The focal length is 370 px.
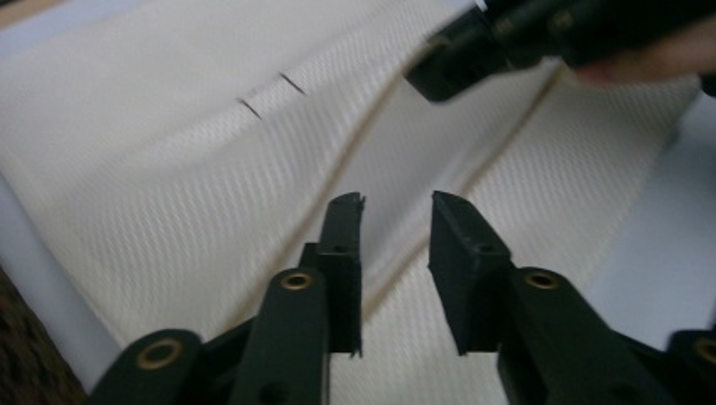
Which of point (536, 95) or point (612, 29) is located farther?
point (536, 95)

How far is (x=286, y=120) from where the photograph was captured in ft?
0.703

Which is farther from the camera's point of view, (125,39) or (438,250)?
(125,39)

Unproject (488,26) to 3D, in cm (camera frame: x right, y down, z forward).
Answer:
(5.1, -6.9, 14.3)

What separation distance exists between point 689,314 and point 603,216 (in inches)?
1.97

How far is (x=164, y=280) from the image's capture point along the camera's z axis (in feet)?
0.544

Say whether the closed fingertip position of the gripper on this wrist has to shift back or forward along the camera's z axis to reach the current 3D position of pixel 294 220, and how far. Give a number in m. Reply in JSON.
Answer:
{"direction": "forward", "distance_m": 0.069}

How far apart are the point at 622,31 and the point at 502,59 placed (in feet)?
0.126

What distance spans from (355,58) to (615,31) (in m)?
0.148

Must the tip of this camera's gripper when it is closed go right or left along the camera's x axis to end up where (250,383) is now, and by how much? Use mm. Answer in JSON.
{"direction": "left", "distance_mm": 24}

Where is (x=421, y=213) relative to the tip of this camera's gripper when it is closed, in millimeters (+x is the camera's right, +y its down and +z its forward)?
(21, -2, 67)

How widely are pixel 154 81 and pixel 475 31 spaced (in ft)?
0.702

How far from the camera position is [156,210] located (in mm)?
180

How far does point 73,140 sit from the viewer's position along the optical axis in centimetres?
22.1

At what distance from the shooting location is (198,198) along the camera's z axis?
18.7cm

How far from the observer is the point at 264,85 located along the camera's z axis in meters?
0.215

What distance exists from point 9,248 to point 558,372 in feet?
0.798

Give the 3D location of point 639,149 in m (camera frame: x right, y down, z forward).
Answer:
(0.149, -0.028, 0.193)

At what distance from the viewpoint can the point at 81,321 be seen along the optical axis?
162mm

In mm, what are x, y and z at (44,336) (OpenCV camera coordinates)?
(-132, 56, 153)

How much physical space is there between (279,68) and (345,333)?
0.218 m

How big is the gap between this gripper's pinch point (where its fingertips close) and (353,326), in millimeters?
42

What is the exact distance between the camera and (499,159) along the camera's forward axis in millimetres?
193

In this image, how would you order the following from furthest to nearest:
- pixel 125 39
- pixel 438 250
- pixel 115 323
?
pixel 125 39
pixel 115 323
pixel 438 250

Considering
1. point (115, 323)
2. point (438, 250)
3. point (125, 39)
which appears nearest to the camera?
point (438, 250)

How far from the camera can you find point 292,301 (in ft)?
0.213

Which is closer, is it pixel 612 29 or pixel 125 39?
pixel 612 29
